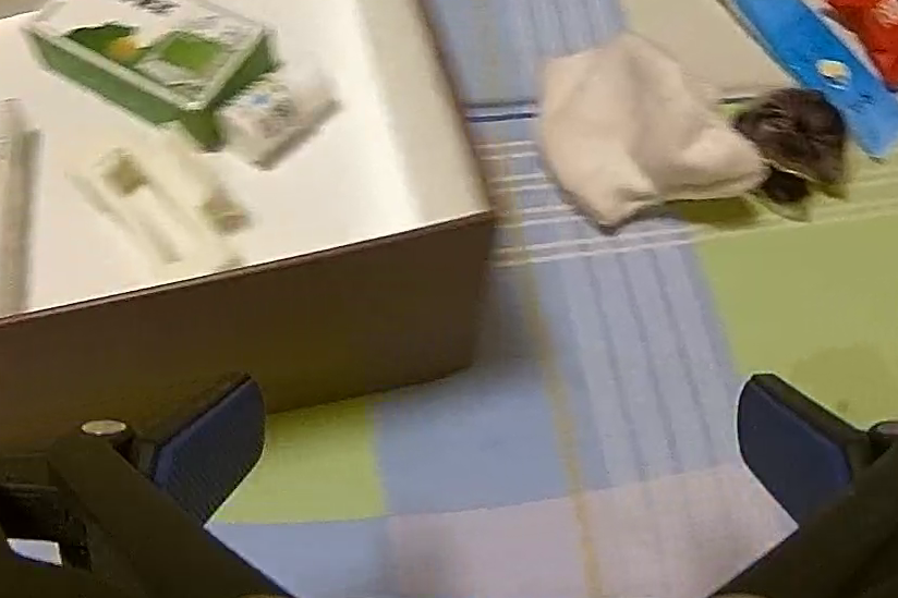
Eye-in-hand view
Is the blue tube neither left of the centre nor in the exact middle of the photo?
yes
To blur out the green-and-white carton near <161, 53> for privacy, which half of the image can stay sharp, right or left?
right
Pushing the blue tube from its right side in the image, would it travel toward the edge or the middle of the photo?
the middle
